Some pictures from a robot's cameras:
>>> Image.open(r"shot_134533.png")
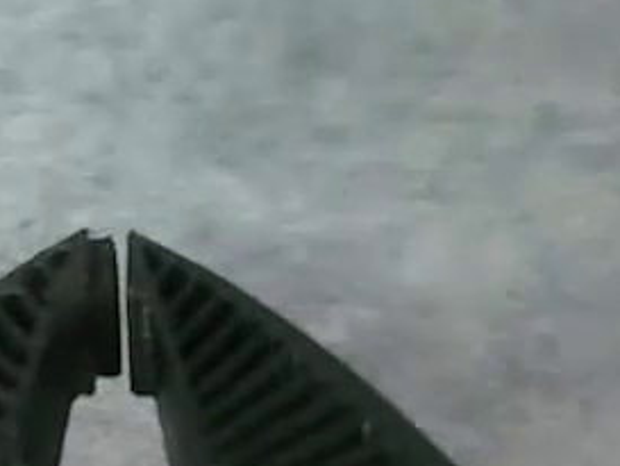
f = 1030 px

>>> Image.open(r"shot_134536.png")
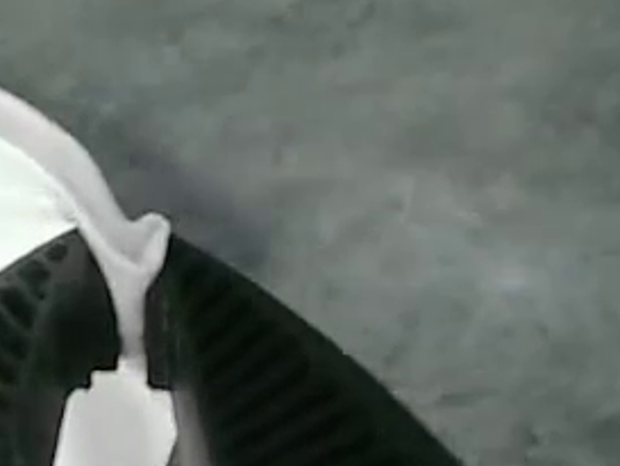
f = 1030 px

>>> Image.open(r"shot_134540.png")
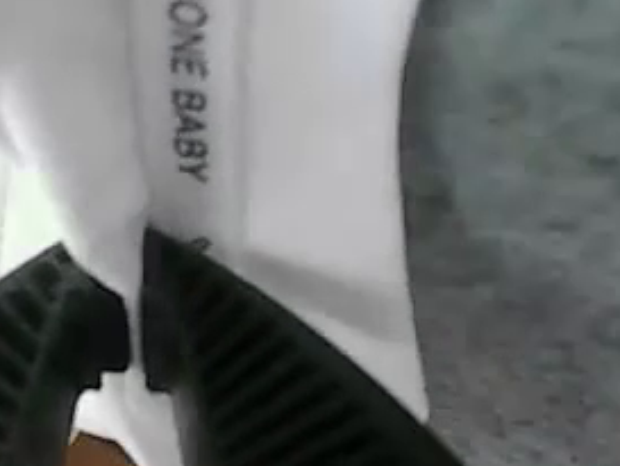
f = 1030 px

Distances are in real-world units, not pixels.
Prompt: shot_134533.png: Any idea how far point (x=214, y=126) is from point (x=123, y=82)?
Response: Straight line: 0.014m.

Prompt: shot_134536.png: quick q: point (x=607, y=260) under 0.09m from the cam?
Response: no

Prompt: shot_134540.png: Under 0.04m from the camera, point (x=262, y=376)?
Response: no

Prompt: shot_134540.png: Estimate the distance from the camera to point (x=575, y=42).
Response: Depth: 0.093m.

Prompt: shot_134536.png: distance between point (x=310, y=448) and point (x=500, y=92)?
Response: It's about 0.056m.

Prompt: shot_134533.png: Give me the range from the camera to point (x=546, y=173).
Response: About 0.155m from the camera.

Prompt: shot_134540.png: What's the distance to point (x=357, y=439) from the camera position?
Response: Estimated at 0.098m.

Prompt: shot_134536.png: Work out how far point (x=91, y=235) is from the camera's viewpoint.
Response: It's 0.124m away.

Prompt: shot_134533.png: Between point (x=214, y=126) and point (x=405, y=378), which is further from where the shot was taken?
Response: That would be point (x=405, y=378).

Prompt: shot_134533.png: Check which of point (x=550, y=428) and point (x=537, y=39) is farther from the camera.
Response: Point (x=550, y=428) is farther.

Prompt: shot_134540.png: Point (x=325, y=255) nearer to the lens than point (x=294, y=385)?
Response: no

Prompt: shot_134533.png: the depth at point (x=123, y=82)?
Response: Close to 0.139m.

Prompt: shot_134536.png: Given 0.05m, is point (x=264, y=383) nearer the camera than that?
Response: no

